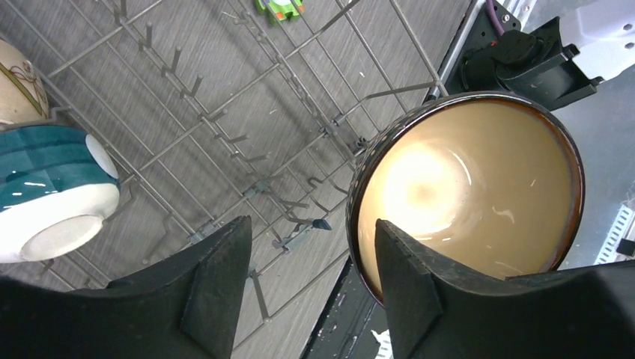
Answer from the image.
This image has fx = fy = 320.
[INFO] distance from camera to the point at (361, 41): 0.40 meters.
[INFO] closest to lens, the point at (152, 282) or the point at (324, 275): The point at (152, 282).
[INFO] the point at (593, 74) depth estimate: 0.32 meters.
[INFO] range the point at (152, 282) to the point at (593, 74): 0.42 meters.
